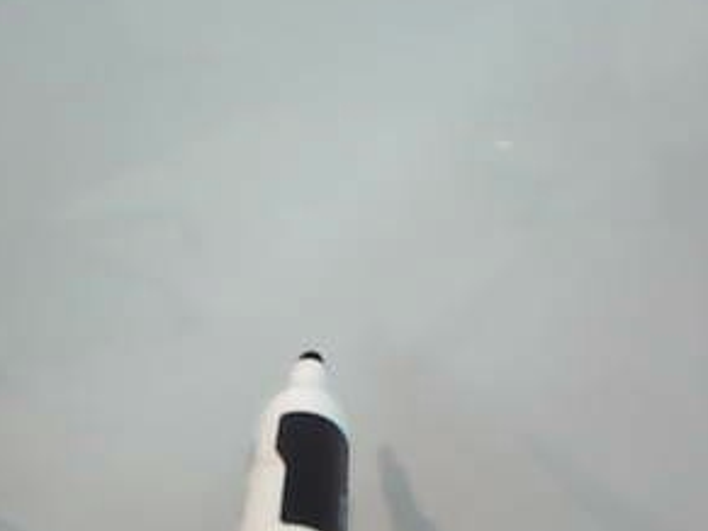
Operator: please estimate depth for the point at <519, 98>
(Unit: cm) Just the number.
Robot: 25
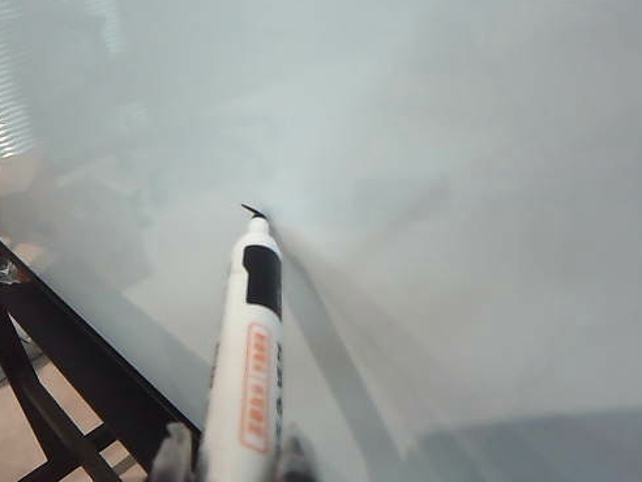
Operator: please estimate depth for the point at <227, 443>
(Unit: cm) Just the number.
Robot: 10
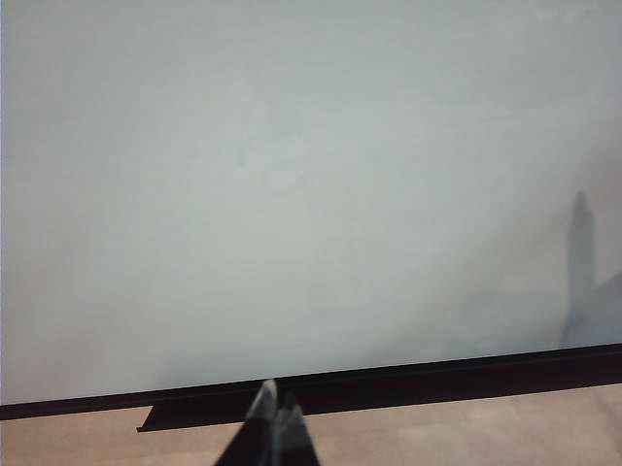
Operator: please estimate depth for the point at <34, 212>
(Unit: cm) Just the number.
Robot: 34
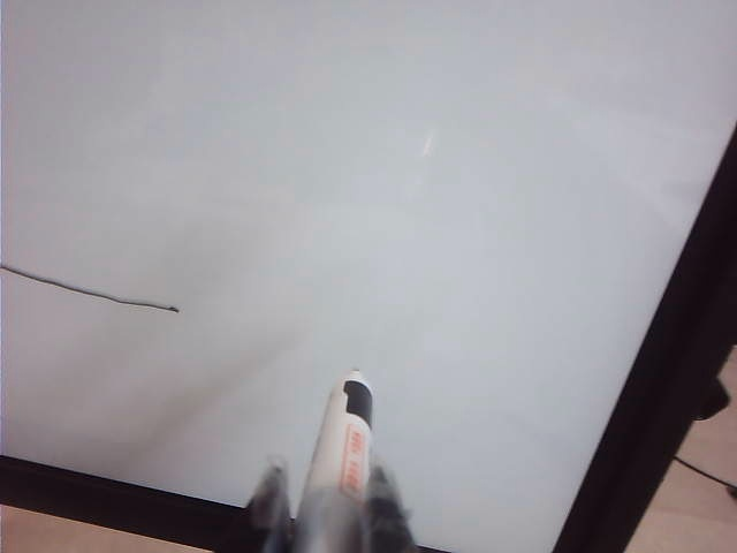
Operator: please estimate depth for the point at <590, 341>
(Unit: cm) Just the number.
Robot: 29
